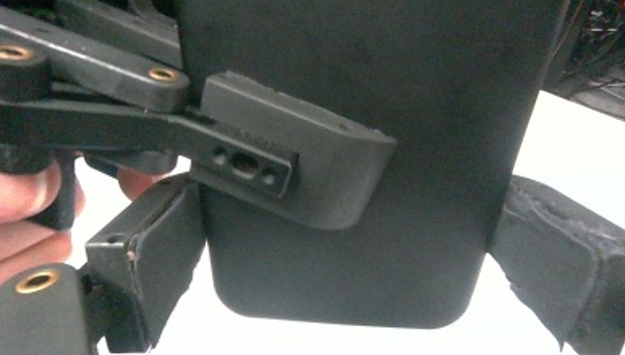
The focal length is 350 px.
larger camera distance the spot at <208, 274> or the spot at <612, 352>	spot at <208, 274>
estimated 3D distance, the spot at <378, 59> to the case at <395, 237> (centimeters)	4
viewer distance to the case at <395, 237> (centimeters)	8
the spot at <198, 195> camera range (centimeters)	8
the spot at <282, 149> depth from viewpoint (centimeters)	7
measured depth of the spot at <144, 208> (centimeters)	7
camera range to the spot at <378, 59> (centimeters)	6
